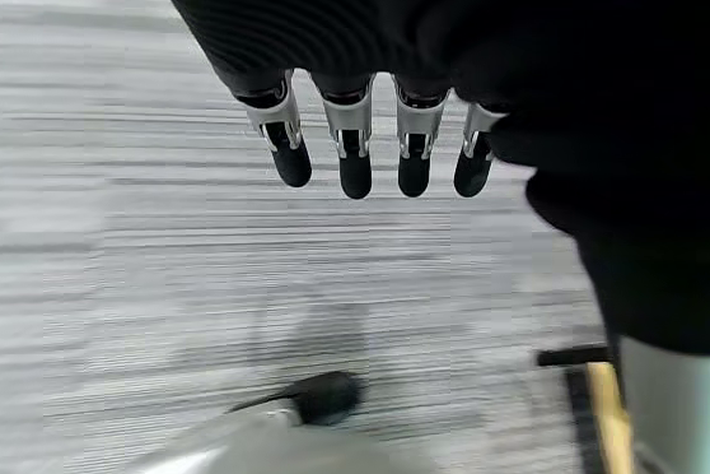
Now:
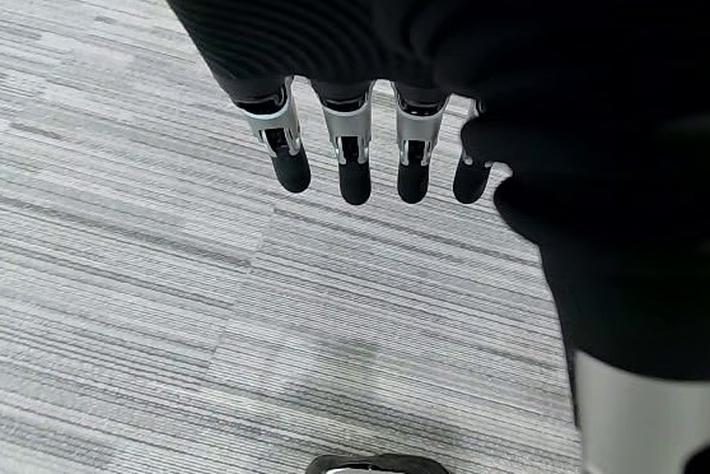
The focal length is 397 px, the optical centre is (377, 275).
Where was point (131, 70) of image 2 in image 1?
out of view
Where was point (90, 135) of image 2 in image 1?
out of view
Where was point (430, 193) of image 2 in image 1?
hidden
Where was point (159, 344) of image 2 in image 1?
[20, 357]
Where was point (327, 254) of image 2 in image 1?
[181, 215]
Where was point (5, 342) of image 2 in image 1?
out of view
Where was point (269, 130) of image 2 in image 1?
on the gripper
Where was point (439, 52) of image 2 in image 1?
on the gripper
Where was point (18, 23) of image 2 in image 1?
out of view
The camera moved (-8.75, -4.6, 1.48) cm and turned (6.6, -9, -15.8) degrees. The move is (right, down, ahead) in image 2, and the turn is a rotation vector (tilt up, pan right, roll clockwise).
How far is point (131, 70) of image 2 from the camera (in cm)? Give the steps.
Match in image 1: out of view, so can't triangulate
Depth ≈ 67.2 cm
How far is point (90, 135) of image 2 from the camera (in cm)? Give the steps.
Match in image 1: out of view, so can't triangulate
Depth ≈ 62.5 cm
